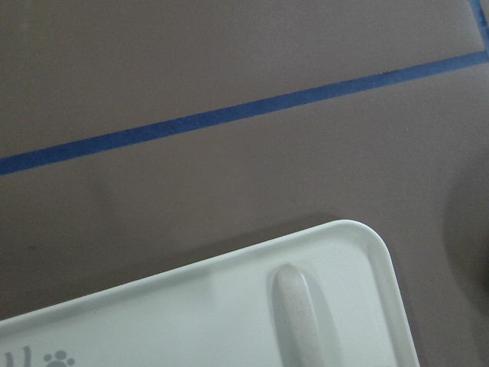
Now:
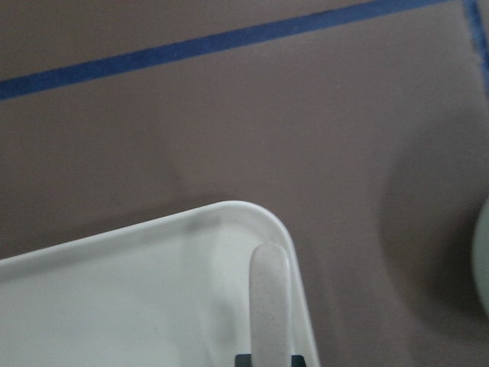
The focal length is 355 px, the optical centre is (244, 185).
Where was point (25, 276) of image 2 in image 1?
[200, 275]
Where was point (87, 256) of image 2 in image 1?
[248, 258]
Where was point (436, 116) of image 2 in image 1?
out of view
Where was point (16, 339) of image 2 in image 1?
[194, 328]
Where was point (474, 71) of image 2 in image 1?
out of view
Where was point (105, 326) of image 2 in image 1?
[264, 315]
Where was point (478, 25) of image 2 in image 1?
out of view
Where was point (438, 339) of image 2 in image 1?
out of view
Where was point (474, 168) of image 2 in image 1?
out of view
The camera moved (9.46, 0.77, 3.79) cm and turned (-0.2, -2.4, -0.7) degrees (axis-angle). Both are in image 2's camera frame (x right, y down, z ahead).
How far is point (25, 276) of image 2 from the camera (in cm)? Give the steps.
Same point in image 1: (200, 275)
Lens distortion: small
Corrected for the turn = (200, 275) rotated by (0.2, 2.4, 0.7) degrees = (214, 273)
Parallax in x = 214 - 25 = 189 px
Pixels from centre = 214 - 244 = -30 px
Depth = (focal length * move right - pixels from centre * move ahead) / parallax = (355 * 9.46 - (-30) * 3.79) / 189 = (3358.3 - (-113.7)) / 189 = 3472 / 189 = 18.4 cm
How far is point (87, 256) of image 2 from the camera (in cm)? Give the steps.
Same point in image 1: (248, 258)
Lens distortion: small
Corrected for the turn = (248, 258) rotated by (0.2, 2.4, 0.7) degrees = (262, 257)
Parallax in x = 262 - 87 = 175 px
Pixels from centre = 262 - 244 = 18 px
Depth = (focal length * move right - pixels from centre * move ahead) / parallax = (355 * 9.46 - 18 * 3.79) / 175 = (3358.3 - 68.22) / 175 = 3290.08 / 175 = 18.8 cm
